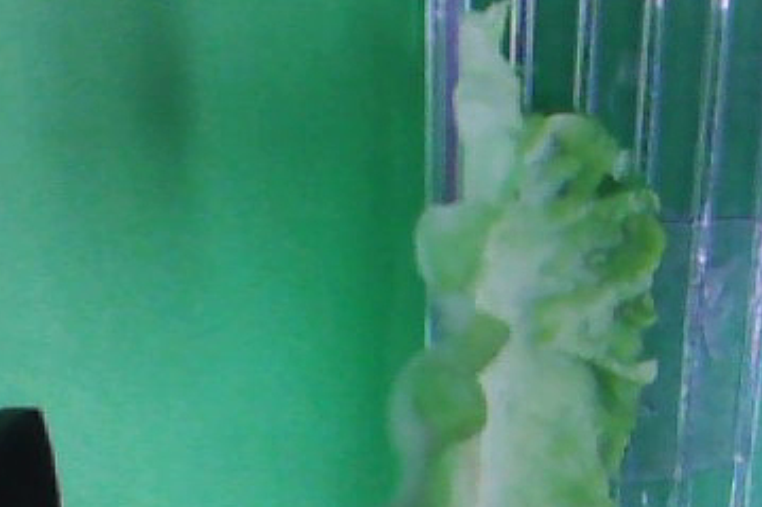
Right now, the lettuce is 2.9 inches from the gripper tips.
